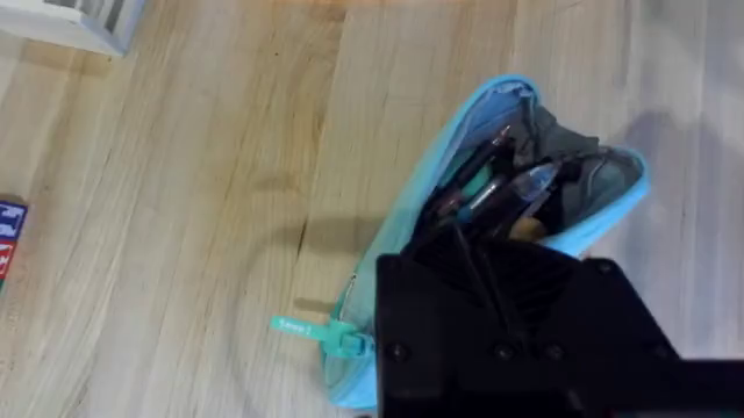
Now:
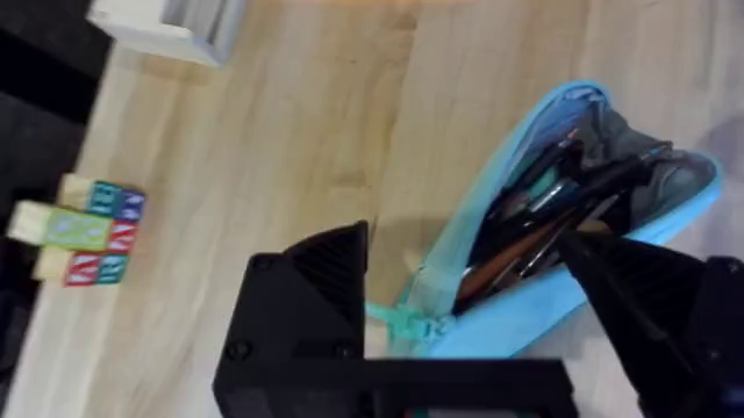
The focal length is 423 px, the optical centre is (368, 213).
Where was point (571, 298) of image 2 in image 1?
hidden
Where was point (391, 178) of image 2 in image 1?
[321, 179]
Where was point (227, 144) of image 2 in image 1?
[130, 144]
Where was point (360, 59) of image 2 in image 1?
[284, 52]
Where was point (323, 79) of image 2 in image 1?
[243, 72]
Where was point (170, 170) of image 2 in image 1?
[59, 175]
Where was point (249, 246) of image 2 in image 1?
[158, 262]
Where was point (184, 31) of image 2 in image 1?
[75, 14]
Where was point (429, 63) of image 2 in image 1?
[358, 57]
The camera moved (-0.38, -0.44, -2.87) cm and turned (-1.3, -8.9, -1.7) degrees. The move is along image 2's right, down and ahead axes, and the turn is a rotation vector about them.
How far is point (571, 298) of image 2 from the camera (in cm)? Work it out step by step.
In image 1: hidden, so can't triangulate
Depth ~ 24.4 cm
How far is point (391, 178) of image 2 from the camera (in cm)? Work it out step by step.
In image 1: (321, 179)
Lens distortion: small
With the camera's turn undone = (321, 179) rotated by (1.3, 8.9, 1.7) degrees = (388, 169)
Parallax in y = 169 - 178 = -9 px, too small to triangulate
Depth ~ 35.8 cm
